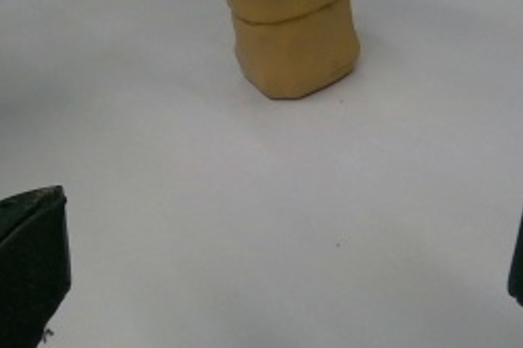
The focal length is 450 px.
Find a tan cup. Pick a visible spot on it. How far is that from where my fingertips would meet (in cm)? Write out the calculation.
Where the fingertips would meet: at (278, 193), depth: about 11.2 cm
Tan cup: at (296, 46), depth: about 27.7 cm
Forward = object depth - fingertip depth = 27.7 - 11.2 = 16.5 cm
Right of the fingertips: about 2.4 cm
Down from the fingertips: about -8.0 cm
Distance = sqrt(forward^2 + right^2 + down^2) = sqrt(16.5^2 + 2.4^2 + (-8.0)^2) = 18.5 cm
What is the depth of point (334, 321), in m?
0.19
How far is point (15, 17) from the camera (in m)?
0.50
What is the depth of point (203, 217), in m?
0.25
